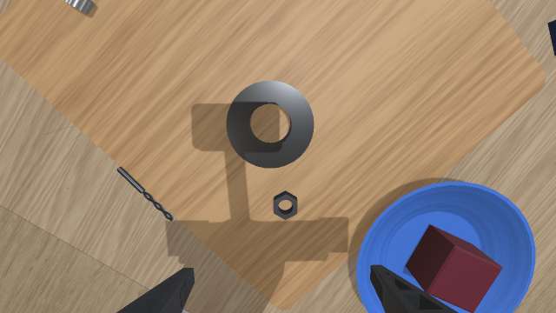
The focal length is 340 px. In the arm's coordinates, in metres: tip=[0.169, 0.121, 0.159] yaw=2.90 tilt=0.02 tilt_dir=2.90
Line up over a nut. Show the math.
Nut: pixel (285, 212)
Spot straight below the gripper: (278, 209)
Offset right in the picture: about 0.006 m
Offset up in the picture: about -0.005 m
Picture right, in the arm's axes = (cos(yaw), sin(yaw)) = (cos(2.90), sin(2.90)) = (-0.971, 0.239)
Picture up, in the arm's axes = (-sin(yaw), cos(yaw)) = (-0.239, -0.971)
Move = offset right * picture right + offset up * picture up = 0.006 * (-0.971, 0.239) + (-0.005) * (-0.239, -0.971) = (-0.005, 0.006) m
Target = tip + move = (0.169, 0.121) + (-0.005, 0.006) = (0.164, 0.127) m
Distance to move = sqrt((-0.005)^2 + 0.006^2) = 0.008 m
Lined up already (within 0.02 m)? 0.008 < 0.02, so yes
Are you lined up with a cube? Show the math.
Cube: pixel (452, 269)
Spot straight below the gripper: (278, 209)
Offset right in the picture: about 0.127 m
Offset up in the picture: about -0.036 m
Picture right, in the arm's axes = (cos(yaw), sin(yaw)) = (cos(2.90), sin(2.90)) = (-0.971, 0.239)
Picture up, in the arm's axes = (-sin(yaw), cos(yaw)) = (-0.239, -0.971)
Move = offset right * picture right + offset up * picture up = 0.127 * (-0.971, 0.239) + (-0.036) * (-0.239, -0.971) = (-0.115, 0.065) m
Target = tip + move = (0.169, 0.121) + (-0.115, 0.065) = (0.054, 0.186) m
Distance to move = sqrt((-0.115)^2 + 0.065^2) = 0.132 m
Lined up (within 0.02 m)? 0.132 >= 0.02, so no
